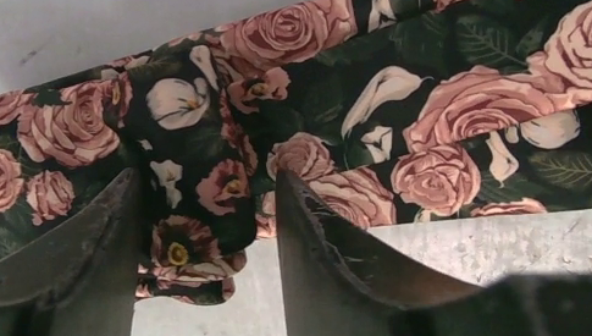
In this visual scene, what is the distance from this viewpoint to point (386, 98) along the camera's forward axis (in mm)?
140

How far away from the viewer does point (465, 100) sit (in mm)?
137

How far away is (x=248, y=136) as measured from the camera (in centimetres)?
14.9

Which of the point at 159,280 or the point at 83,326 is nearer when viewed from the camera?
the point at 83,326

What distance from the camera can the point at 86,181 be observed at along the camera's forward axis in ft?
0.45

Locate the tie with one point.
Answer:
[481, 82]

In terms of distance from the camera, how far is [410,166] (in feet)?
0.48

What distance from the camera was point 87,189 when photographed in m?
0.14

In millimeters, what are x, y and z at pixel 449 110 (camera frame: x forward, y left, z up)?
(139, -38, 15)

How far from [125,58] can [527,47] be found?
0.11 m

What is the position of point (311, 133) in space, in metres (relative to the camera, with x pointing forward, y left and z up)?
(0.145, -0.004, 0.010)

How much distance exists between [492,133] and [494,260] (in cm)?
4.0

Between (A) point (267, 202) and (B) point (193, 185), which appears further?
(A) point (267, 202)

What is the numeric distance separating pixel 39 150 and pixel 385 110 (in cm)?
9.5

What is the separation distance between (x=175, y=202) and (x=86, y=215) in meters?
0.03

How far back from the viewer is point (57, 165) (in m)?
0.14

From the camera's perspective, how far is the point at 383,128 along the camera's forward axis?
0.14 metres

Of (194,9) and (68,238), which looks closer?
(68,238)
